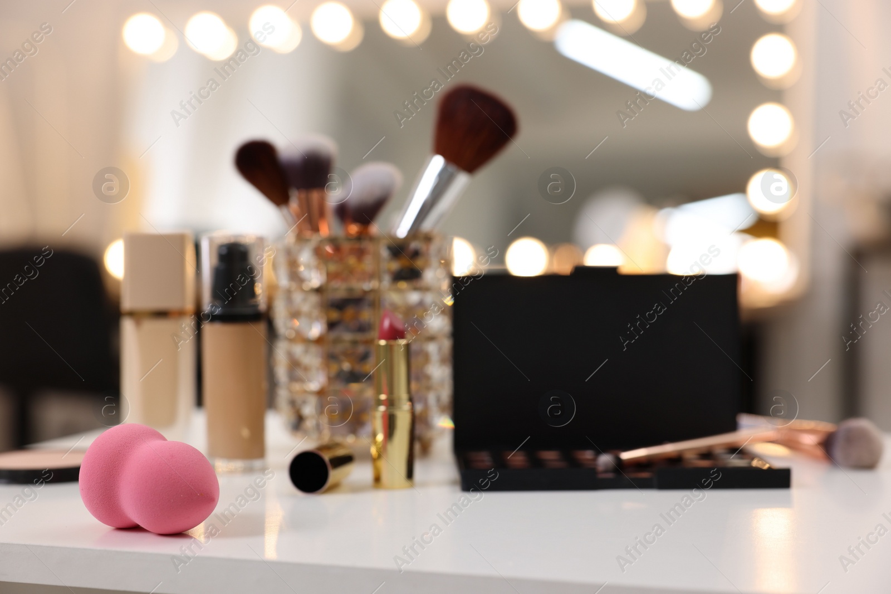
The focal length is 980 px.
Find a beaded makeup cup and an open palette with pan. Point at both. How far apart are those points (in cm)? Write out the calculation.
Beaded makeup cup: at (348, 329), depth ~ 48.5 cm
Open palette with pan: at (597, 379), depth ~ 46.4 cm
Difference in the image plane ~ 12.2 cm
Depth difference = 48.5 - 46.4 = 2.1 cm
Distance = sqrt(difference in the image plane**2 + depth difference**2) = sqrt(12.2**2 + 2.1**2) = 12.4 cm
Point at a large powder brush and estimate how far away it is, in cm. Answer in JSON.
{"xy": [455, 154], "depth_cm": 46.2}
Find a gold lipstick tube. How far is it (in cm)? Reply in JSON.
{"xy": [393, 418], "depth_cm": 42.3}
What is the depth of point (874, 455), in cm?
45.2
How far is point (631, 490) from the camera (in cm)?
41.7
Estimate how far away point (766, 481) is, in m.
0.41
